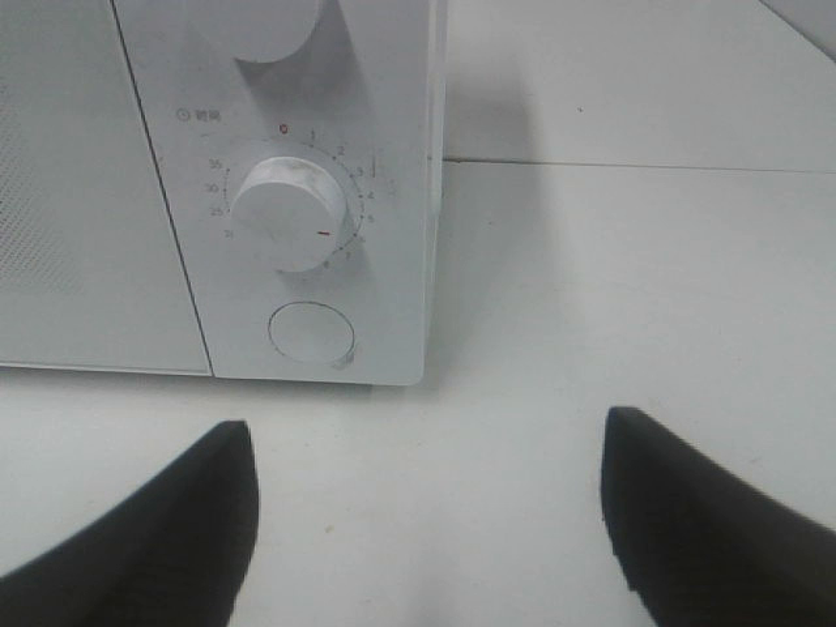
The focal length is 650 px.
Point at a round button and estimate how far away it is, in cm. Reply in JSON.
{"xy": [308, 332], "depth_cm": 26.2}
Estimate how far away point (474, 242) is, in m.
0.40
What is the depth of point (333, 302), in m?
0.25
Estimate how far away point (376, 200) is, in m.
0.22
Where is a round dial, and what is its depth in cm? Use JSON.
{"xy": [289, 205], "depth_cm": 20.9}
